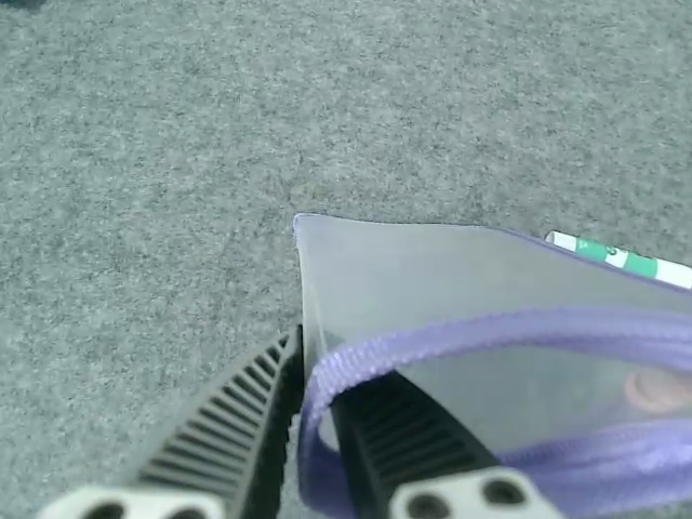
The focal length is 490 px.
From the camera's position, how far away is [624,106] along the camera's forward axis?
34.5 centimetres

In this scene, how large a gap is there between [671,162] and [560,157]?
0.08m

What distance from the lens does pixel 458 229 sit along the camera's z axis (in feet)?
0.98

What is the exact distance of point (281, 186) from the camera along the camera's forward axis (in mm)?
314

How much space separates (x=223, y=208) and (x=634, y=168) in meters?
0.27

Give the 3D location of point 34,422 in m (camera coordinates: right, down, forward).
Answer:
(-0.166, 0.087, 0.261)

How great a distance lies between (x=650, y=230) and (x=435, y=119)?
0.510 ft

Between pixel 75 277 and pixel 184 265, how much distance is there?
63mm

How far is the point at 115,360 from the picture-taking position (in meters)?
0.27

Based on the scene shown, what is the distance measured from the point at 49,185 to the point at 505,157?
0.29m

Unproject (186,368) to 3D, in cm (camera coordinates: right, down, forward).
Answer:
(-8.8, 6.0, 27.3)

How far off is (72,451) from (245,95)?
0.24 metres

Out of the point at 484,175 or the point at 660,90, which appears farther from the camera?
the point at 660,90

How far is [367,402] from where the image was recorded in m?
0.10

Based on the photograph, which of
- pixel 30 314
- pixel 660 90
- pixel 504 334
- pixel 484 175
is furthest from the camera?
pixel 660 90

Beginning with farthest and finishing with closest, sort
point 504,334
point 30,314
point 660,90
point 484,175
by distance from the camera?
point 660,90 → point 484,175 → point 30,314 → point 504,334

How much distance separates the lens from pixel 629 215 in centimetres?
31.5

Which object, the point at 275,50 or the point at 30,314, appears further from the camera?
the point at 275,50

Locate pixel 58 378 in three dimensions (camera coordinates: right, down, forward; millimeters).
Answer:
(-157, 65, 269)

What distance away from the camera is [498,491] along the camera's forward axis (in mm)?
77

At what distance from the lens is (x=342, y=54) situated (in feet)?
1.16

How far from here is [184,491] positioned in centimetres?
7.9

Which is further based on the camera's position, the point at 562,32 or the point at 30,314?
the point at 562,32
